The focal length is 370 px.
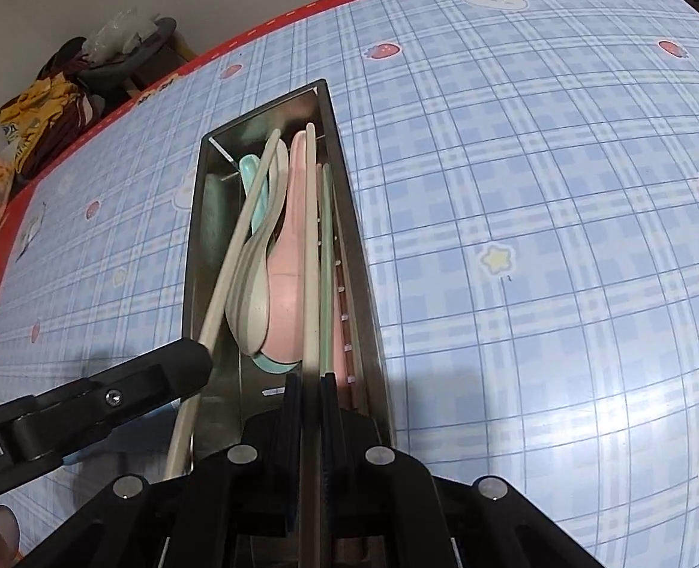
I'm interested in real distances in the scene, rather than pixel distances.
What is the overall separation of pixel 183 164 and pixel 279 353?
0.729 ft

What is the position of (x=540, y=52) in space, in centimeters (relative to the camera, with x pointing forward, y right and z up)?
(21.2, 15.1, 17.3)

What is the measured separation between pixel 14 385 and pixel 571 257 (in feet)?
1.782

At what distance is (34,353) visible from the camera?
29.4cm

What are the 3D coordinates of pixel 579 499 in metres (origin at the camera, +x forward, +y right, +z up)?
(0.116, 0.102, -0.091)

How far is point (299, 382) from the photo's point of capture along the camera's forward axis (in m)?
0.116

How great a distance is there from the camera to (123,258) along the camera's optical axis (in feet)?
0.923

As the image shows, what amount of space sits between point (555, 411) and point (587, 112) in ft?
0.593

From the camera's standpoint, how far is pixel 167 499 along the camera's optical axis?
6.3cm

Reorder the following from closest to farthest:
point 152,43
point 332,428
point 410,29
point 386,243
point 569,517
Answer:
point 332,428 < point 569,517 < point 386,243 < point 410,29 < point 152,43

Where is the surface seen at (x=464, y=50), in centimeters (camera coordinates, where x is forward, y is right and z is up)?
(23.7, 9.5, 18.1)

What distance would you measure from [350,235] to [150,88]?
483mm

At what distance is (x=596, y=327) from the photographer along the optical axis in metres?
0.142

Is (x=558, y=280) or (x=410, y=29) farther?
(x=410, y=29)

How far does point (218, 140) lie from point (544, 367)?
24.0cm

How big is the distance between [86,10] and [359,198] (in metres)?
1.311

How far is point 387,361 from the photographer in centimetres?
17.2

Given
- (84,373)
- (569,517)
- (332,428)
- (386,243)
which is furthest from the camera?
(84,373)

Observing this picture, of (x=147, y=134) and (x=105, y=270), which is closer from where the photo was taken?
(x=105, y=270)

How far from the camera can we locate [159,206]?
28.9 centimetres

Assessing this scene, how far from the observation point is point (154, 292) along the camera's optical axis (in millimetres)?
249

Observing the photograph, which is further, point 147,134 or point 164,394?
point 147,134

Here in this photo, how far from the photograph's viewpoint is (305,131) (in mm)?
231
